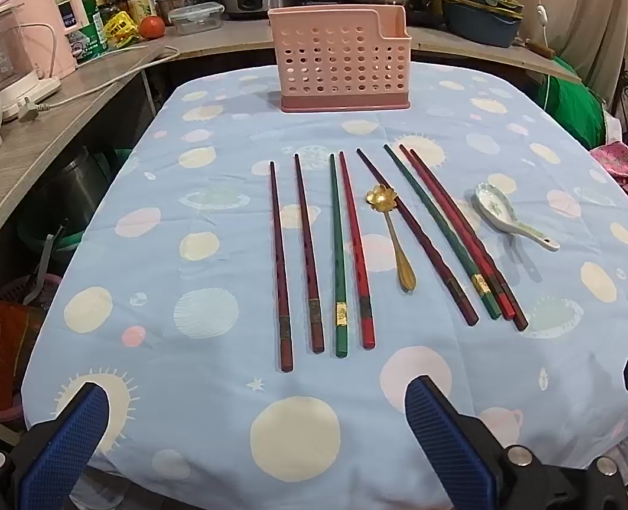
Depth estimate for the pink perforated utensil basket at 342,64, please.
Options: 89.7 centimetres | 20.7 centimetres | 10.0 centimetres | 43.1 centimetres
43.1 centimetres
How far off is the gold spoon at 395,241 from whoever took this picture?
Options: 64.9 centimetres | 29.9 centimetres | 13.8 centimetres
29.9 centimetres
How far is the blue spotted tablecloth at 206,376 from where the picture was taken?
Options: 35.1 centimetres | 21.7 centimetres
21.7 centimetres
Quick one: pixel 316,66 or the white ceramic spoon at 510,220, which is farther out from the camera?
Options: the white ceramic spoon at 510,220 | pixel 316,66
pixel 316,66
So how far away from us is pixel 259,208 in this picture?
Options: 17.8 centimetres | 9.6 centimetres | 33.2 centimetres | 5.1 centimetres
33.2 centimetres
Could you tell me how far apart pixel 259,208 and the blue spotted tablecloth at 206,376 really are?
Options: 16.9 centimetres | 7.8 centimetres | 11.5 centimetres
16.9 centimetres
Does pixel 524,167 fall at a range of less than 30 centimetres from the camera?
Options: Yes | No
No
